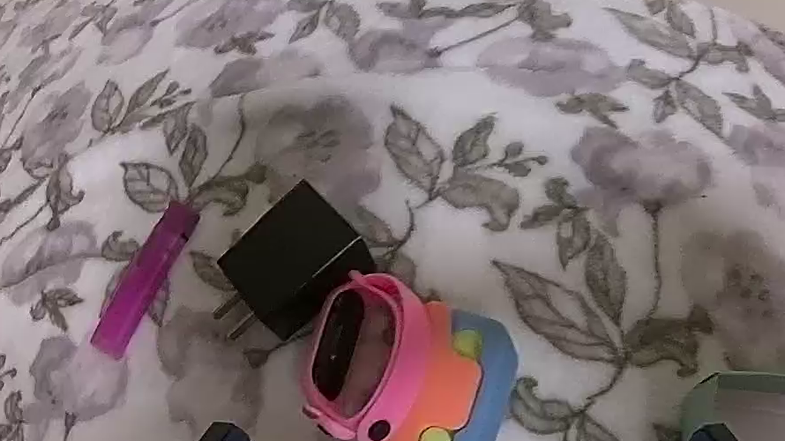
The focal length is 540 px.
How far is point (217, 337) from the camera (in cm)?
21.5
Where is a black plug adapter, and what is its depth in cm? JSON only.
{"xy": [302, 250], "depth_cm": 20.2}
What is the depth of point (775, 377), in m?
0.18
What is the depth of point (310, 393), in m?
0.19
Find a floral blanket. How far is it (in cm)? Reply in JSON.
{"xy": [661, 186], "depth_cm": 24.5}
